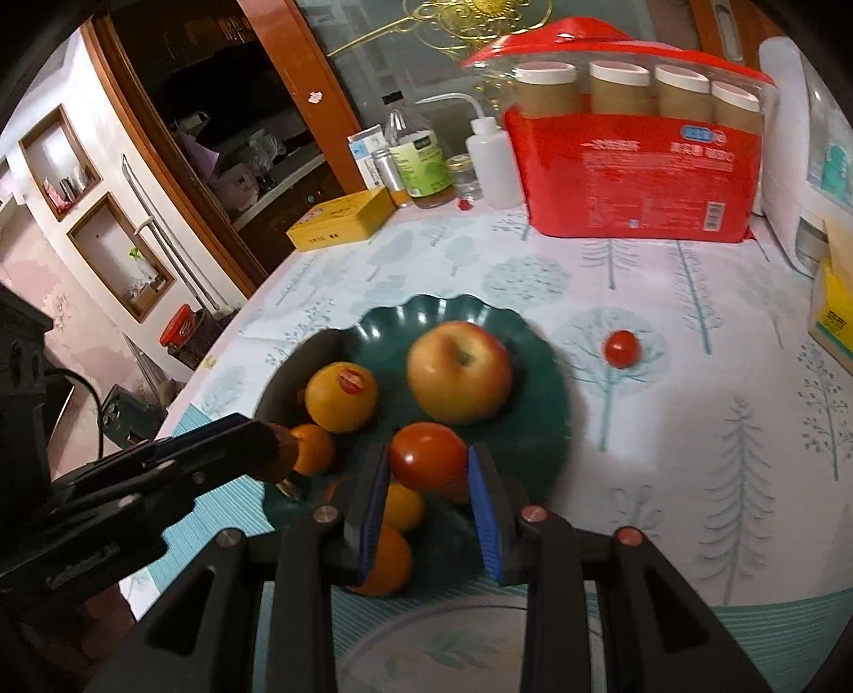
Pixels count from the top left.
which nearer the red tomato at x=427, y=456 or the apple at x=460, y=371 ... red tomato
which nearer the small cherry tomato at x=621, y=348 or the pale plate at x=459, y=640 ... pale plate
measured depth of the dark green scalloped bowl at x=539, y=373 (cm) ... 21.0
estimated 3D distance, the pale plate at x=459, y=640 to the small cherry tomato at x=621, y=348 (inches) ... 8.4
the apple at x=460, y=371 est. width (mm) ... 64
